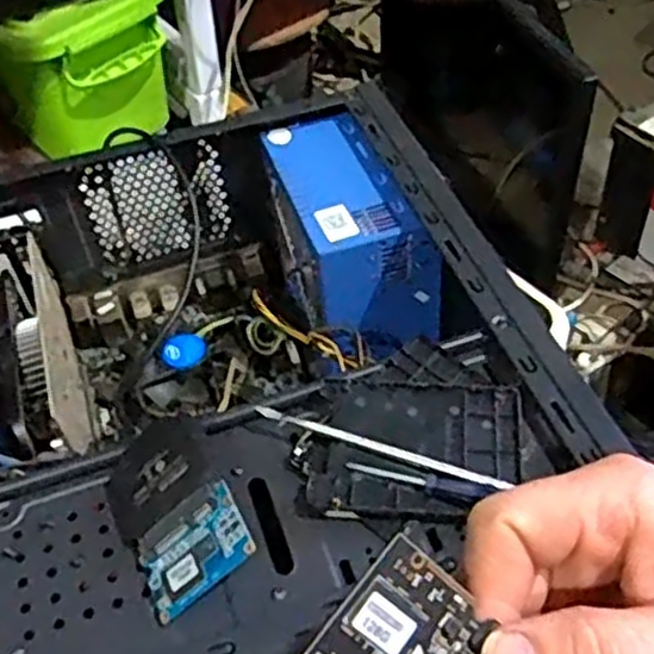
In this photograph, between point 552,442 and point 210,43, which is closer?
point 552,442

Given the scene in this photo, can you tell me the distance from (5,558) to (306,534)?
140 mm

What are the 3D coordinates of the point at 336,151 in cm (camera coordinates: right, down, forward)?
(0.8, -12.7, 61.7)

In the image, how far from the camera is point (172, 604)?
36.5 centimetres

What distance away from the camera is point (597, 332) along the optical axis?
3.464ft

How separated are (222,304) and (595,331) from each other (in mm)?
548

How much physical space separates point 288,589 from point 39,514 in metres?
0.130

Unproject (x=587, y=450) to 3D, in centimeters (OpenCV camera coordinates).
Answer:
(12.8, 6.1, 40.7)

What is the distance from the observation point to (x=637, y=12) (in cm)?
156.7

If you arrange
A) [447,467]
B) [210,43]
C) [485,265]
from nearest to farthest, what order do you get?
[447,467], [485,265], [210,43]

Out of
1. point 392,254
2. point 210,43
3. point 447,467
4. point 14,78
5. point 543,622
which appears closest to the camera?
point 543,622

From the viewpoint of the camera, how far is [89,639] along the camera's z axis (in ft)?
1.208

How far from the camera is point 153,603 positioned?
1.231ft

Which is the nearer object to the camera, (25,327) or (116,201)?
(25,327)

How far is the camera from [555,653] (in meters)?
0.207

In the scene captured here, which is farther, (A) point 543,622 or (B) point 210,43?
(B) point 210,43

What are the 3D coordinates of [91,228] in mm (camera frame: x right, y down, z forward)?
(-176, -74, 643)

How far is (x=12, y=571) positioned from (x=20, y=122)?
0.666 meters

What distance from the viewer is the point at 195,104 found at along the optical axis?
1.008 metres

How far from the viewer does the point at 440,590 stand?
0.712ft

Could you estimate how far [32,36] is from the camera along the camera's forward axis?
2.716 feet

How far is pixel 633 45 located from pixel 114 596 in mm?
1428

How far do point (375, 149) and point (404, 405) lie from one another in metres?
0.228
